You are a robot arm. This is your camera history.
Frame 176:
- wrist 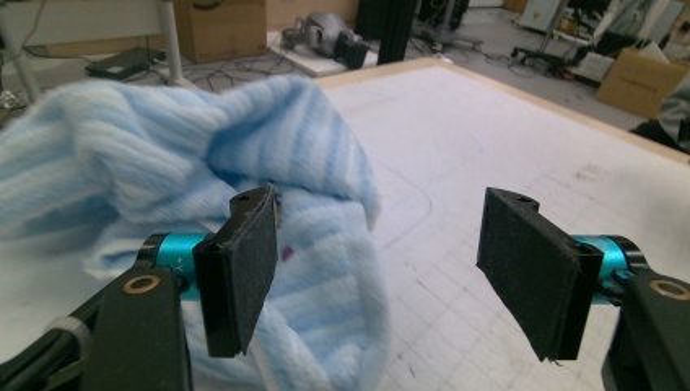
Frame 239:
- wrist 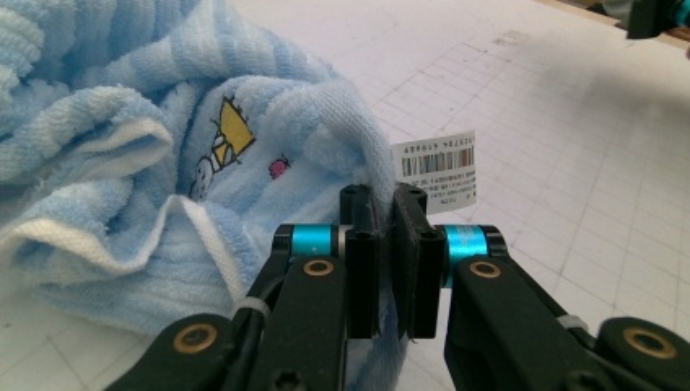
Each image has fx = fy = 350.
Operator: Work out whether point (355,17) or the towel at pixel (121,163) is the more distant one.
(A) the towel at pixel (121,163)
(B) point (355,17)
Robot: (B) point (355,17)
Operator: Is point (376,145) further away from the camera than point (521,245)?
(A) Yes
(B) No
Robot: (B) No
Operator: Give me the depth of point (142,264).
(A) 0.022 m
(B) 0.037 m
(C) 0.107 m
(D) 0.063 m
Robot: (C) 0.107 m
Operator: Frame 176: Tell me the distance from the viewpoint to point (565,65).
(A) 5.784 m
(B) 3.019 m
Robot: (B) 3.019 m
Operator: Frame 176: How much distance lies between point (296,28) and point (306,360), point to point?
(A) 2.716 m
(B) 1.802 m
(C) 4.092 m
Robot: (A) 2.716 m
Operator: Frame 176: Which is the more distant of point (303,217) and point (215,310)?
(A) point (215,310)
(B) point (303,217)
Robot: (B) point (303,217)
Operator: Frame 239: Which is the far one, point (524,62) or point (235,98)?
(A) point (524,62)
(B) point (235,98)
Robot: (A) point (524,62)
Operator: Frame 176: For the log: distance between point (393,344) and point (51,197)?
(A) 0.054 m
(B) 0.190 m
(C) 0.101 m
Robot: (B) 0.190 m
